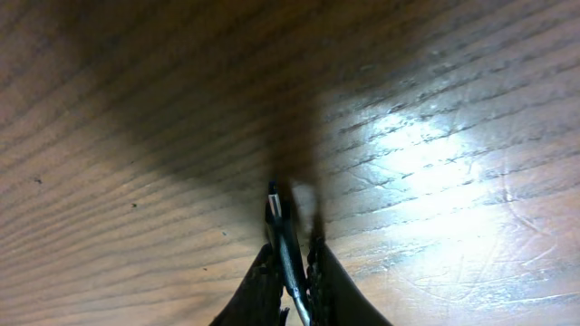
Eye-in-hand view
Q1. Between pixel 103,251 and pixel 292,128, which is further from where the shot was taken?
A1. Pixel 103,251.

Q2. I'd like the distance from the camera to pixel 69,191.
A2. 8 cm.

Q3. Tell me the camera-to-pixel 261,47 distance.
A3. 5 cm.

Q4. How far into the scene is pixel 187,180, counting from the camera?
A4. 8 cm.

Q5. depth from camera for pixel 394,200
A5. 8 cm.

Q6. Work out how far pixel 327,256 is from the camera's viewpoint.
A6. 8 cm.

